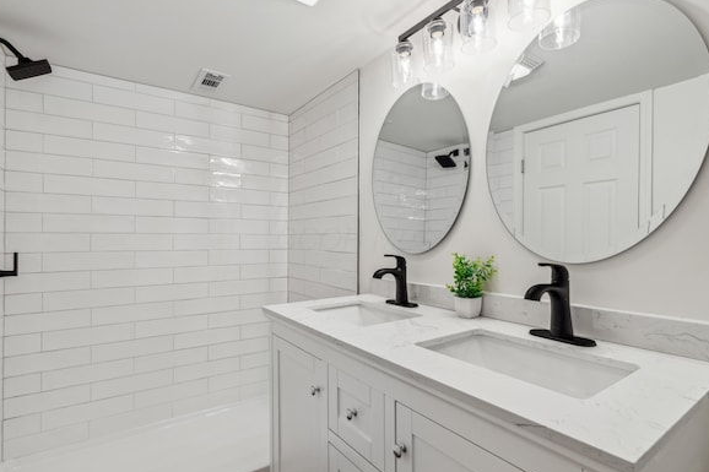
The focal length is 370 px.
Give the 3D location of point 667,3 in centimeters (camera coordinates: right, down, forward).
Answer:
(83, -62, 99)

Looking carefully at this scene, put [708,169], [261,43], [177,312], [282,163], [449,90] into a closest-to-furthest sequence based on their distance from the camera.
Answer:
[708,169]
[449,90]
[261,43]
[177,312]
[282,163]

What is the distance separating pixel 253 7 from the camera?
162cm

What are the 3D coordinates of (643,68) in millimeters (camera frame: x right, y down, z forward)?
(796, -463, 1029)

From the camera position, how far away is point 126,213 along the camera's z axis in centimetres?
231

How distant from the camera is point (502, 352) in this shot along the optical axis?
1.18m

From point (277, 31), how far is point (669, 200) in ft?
5.57

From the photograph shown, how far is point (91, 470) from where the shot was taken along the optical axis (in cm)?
196

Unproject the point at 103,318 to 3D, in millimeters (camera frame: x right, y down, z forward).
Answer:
(-1508, 495, 2235)

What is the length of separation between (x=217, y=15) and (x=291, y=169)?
1305mm

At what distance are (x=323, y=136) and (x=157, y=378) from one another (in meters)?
1.90

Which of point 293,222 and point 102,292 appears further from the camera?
point 293,222

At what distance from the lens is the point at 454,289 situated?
1.41 metres

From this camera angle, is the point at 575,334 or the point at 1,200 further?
the point at 1,200

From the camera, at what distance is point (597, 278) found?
1.11 meters

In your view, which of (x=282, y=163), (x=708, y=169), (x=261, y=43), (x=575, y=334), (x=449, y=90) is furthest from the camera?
(x=282, y=163)

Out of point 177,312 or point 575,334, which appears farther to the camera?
point 177,312

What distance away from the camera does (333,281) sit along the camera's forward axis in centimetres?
234

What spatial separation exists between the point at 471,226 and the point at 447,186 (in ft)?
0.71

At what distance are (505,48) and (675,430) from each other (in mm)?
1266

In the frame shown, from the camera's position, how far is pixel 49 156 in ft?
6.89

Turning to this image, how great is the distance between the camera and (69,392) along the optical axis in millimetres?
2129

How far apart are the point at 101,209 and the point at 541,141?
7.78 ft
